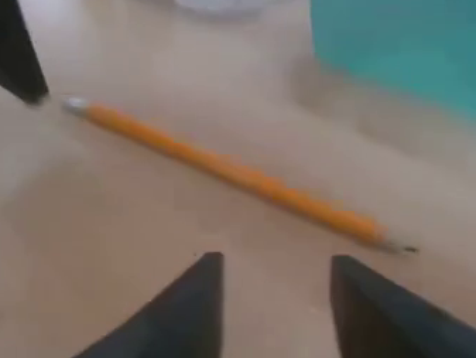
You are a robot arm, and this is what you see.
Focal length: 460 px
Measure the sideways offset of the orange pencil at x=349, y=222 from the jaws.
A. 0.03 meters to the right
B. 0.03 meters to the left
A
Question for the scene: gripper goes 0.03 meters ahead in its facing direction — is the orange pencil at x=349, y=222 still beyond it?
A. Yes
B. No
A
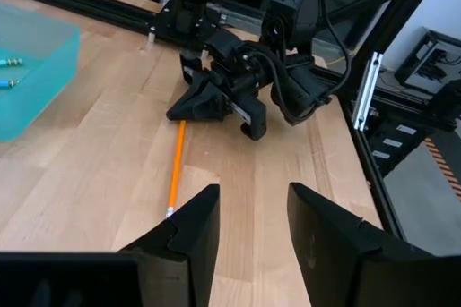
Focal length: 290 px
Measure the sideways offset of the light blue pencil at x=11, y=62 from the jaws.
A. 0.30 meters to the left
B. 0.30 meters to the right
A
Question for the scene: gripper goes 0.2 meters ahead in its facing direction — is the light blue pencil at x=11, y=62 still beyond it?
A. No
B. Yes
B
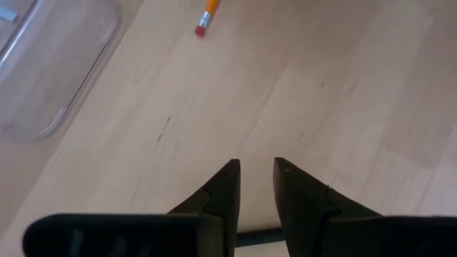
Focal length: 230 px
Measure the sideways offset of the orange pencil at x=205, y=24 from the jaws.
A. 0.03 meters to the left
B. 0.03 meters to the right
A
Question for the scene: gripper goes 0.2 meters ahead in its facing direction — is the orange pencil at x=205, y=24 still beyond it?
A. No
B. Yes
A
